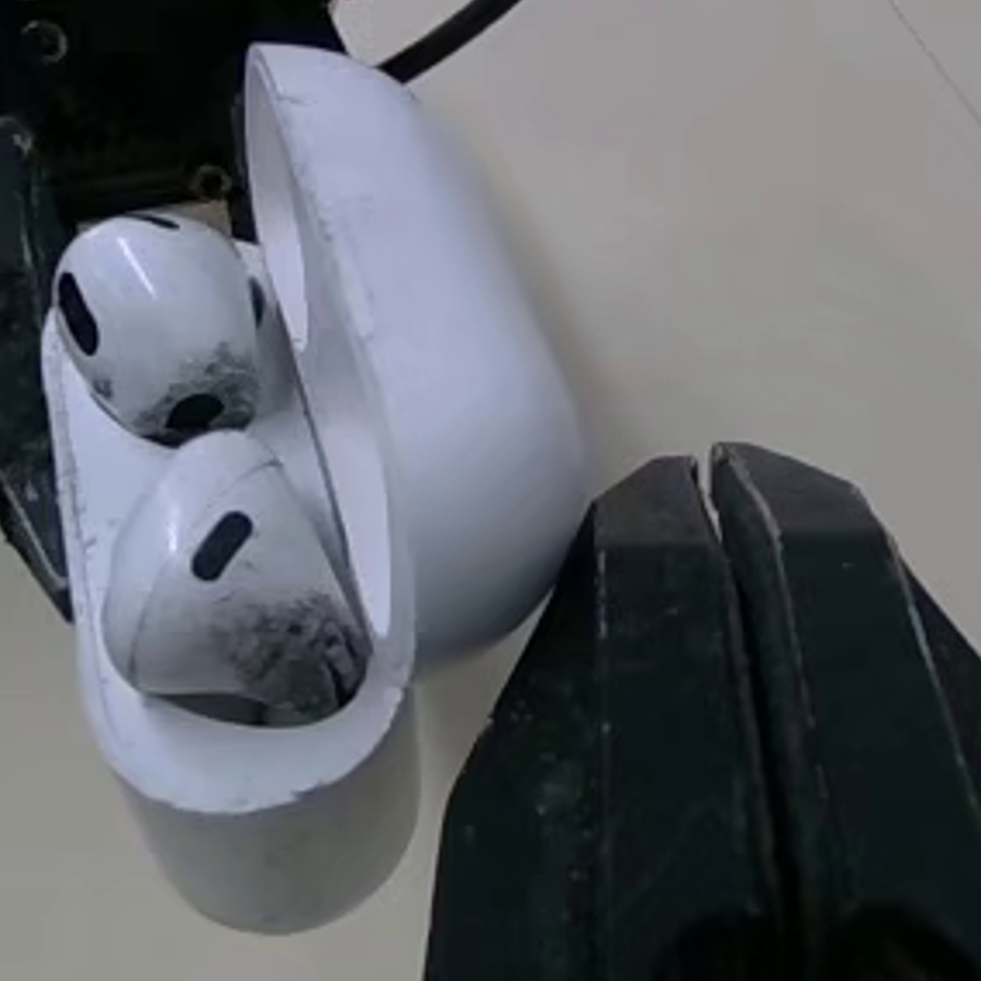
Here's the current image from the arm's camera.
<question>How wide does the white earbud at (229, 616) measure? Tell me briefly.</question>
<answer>Just about 1.3 cm.</answer>
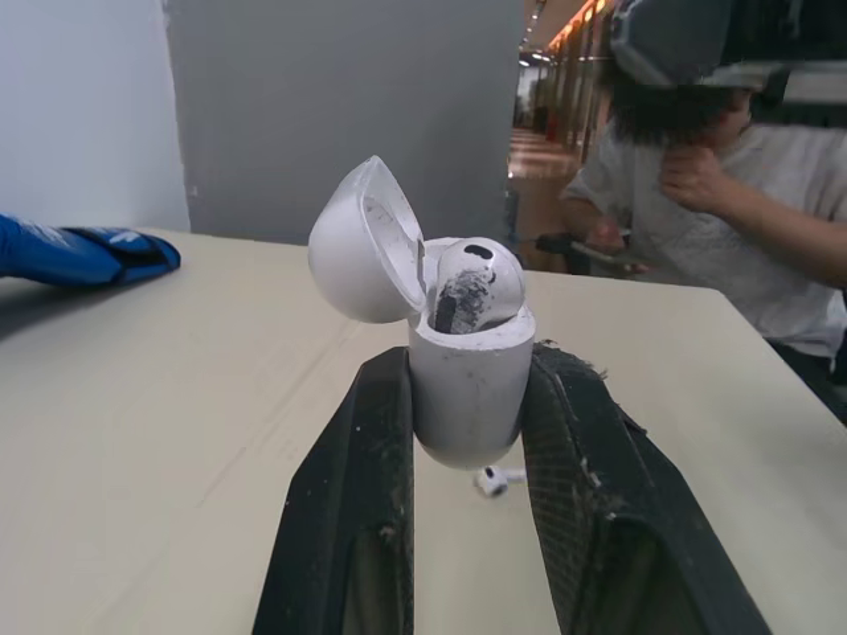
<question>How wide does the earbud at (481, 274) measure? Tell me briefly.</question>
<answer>Just about 1.4 cm.</answer>
